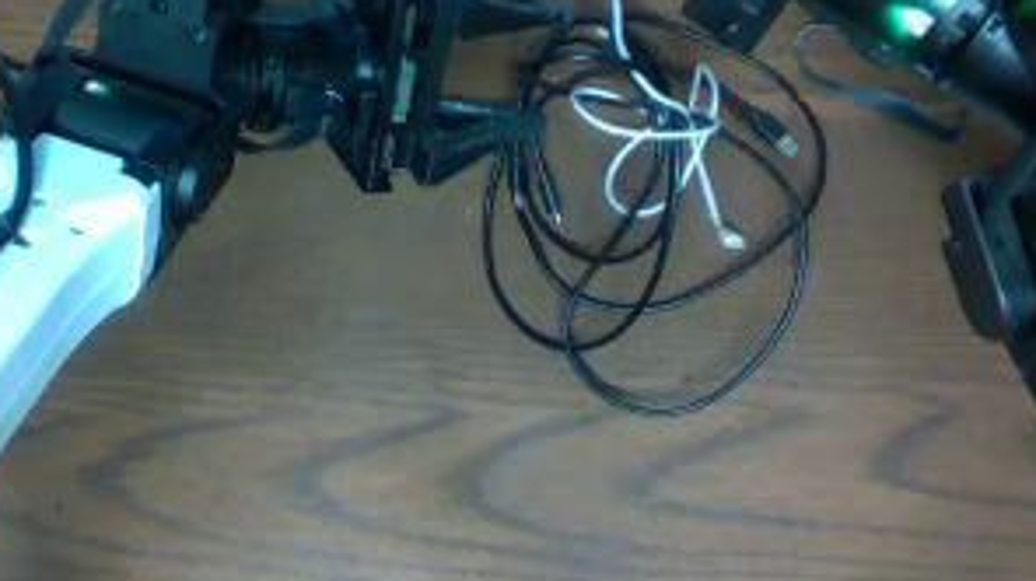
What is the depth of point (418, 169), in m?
0.73
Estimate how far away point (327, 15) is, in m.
0.69
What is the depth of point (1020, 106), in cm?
52.5
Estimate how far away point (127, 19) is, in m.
0.63
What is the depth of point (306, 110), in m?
0.69
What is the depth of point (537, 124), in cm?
75.0
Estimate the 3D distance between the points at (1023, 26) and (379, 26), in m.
0.28
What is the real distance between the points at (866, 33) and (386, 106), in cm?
22.1
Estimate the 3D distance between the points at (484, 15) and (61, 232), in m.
0.23
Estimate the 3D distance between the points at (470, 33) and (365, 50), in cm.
4.6
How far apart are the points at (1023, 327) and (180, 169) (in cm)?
30.0
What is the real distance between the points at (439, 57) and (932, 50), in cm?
21.6
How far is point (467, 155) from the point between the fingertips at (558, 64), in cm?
6.6
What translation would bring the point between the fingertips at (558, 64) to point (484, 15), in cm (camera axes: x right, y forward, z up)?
-4.0, -6.2, 1.5
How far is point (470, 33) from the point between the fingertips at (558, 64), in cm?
7.8
